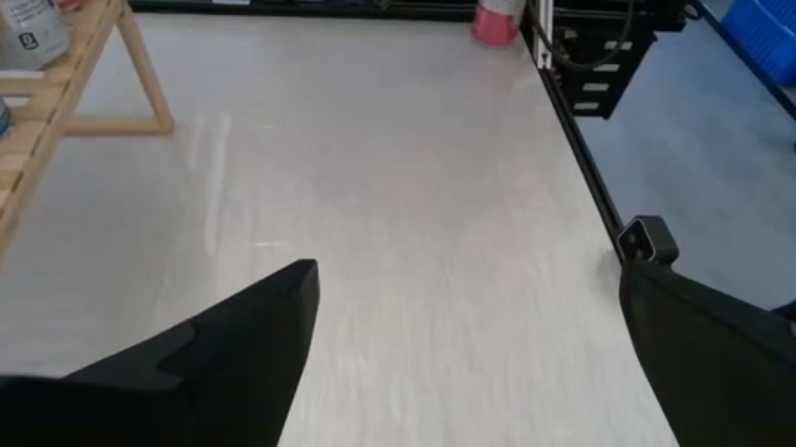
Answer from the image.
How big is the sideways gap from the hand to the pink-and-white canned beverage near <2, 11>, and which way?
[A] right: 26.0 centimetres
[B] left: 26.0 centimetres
B
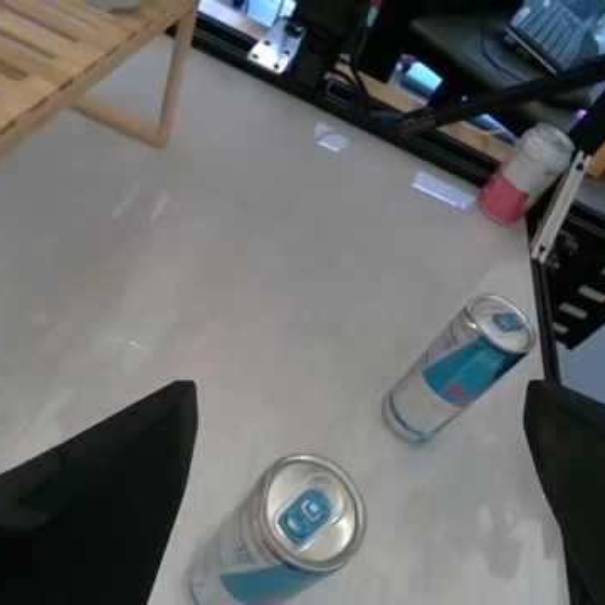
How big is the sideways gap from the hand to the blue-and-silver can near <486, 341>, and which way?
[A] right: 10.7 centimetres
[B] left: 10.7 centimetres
A
